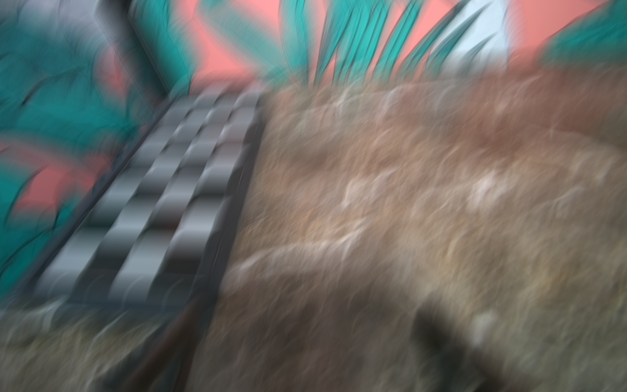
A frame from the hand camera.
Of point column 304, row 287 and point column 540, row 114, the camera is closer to point column 304, row 287.
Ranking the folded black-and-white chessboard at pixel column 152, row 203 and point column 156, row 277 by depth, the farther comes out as the folded black-and-white chessboard at pixel column 152, row 203.
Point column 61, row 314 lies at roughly 17 cm from the camera.
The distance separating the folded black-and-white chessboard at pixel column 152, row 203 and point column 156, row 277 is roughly 6 cm.
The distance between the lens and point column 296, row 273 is 17 cm.
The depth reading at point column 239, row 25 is 35 cm.
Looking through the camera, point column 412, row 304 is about 15 cm away.
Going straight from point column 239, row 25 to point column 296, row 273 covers 37 cm.
